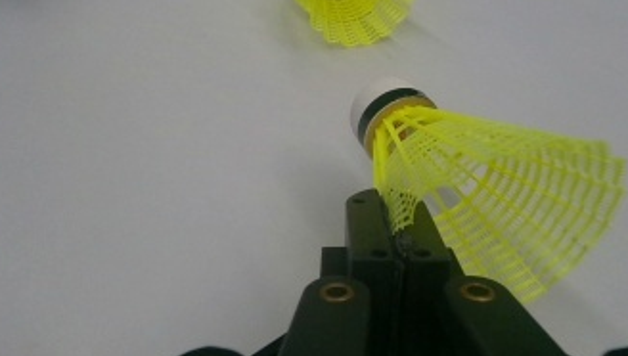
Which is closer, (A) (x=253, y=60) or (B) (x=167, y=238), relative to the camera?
(B) (x=167, y=238)

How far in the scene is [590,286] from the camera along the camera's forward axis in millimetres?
141

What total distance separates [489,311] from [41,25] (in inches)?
10.35

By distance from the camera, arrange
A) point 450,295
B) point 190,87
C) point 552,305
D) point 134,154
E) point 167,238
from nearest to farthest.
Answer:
point 450,295, point 552,305, point 167,238, point 134,154, point 190,87

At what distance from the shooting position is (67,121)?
0.618 feet

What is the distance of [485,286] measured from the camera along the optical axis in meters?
0.07

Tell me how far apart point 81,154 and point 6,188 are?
0.03 m

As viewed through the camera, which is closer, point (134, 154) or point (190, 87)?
point (134, 154)

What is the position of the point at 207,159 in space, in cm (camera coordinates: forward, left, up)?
(17.6, 4.3, 0.7)

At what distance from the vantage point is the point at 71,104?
196 millimetres

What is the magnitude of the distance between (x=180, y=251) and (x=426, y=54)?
0.17 metres

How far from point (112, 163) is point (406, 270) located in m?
0.14

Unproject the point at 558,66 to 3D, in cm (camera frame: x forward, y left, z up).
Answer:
(22.8, -13.8, 6.3)

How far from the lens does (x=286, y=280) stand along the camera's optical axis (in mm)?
142

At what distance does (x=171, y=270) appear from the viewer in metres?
0.14

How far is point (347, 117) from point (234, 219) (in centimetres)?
7.3

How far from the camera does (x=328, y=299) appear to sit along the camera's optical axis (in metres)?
0.07

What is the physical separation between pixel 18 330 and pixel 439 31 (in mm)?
240

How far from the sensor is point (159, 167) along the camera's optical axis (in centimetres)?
17.3

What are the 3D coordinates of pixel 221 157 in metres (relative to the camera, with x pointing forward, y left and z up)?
(0.177, 0.038, 0.008)

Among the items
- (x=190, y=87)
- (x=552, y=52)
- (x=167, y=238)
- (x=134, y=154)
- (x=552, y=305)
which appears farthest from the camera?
(x=552, y=52)

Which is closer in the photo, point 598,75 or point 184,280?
point 184,280

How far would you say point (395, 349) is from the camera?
7.7 cm
